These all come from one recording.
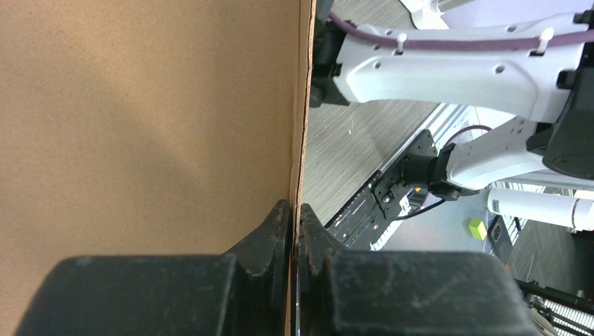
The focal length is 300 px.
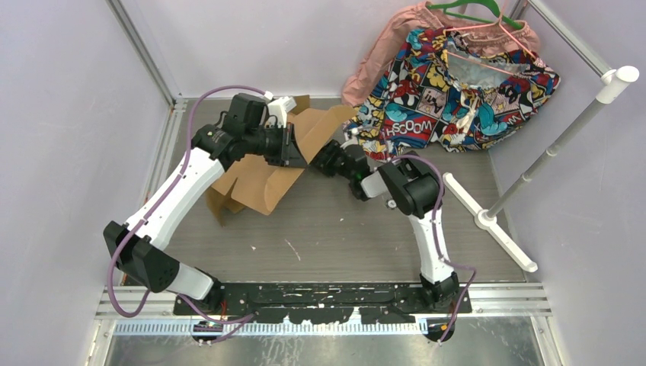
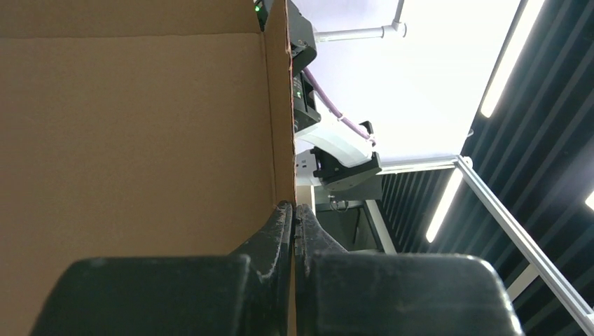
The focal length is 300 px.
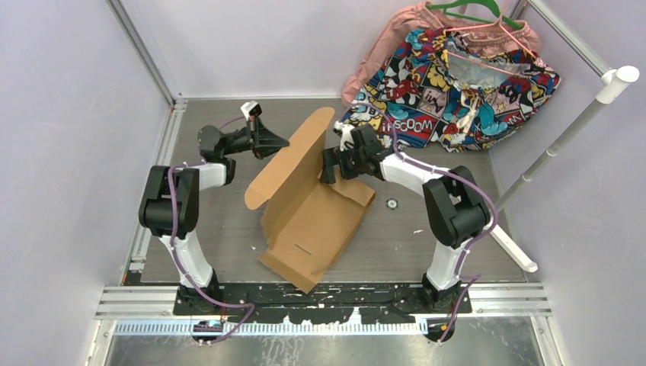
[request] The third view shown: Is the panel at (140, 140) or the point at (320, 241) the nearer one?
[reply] The point at (320, 241)
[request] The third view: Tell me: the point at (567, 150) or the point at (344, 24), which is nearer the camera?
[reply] The point at (344, 24)
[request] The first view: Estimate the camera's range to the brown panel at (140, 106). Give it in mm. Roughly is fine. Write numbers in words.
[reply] One hundred forty-nine millimetres
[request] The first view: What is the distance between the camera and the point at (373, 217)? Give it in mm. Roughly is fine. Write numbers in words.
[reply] Five hundred sixty-seven millimetres
